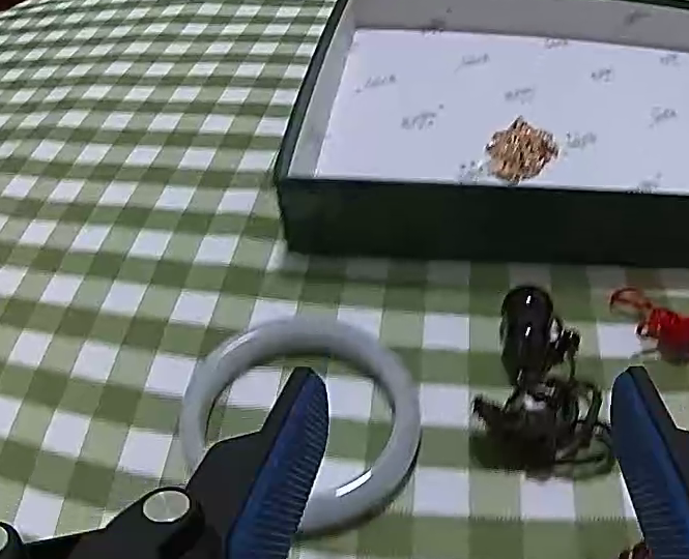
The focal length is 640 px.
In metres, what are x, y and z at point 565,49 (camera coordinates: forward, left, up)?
(0.346, -0.128, 0.137)

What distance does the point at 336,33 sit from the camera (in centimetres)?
31.3

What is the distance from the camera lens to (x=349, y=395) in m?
0.190

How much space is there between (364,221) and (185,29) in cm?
25.1

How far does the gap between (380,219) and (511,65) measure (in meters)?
0.170

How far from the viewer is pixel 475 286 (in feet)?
0.718

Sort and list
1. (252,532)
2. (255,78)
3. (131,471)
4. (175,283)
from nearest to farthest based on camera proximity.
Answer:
(252,532), (131,471), (175,283), (255,78)

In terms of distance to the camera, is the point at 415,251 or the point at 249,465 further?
the point at 415,251

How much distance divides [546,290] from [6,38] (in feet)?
1.418

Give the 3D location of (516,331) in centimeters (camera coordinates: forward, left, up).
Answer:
(19.0, -5.2, -1.6)

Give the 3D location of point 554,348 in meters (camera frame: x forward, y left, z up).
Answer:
(0.191, -0.065, -0.022)

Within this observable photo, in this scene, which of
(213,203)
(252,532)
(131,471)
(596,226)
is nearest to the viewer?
(252,532)

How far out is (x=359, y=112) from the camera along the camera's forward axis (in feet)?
0.987

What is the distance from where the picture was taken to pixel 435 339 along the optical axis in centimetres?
20.4

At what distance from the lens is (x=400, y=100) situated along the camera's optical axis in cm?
30.7

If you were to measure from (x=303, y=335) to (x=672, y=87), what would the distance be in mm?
259

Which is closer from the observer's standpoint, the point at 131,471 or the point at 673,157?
the point at 131,471

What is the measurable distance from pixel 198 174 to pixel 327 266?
0.084 metres

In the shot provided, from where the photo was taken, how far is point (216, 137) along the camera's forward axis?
0.969ft

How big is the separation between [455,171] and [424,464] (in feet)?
0.445

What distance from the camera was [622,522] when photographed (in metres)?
0.152

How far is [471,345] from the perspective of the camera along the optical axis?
201mm

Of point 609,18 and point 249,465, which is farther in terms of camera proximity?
point 609,18
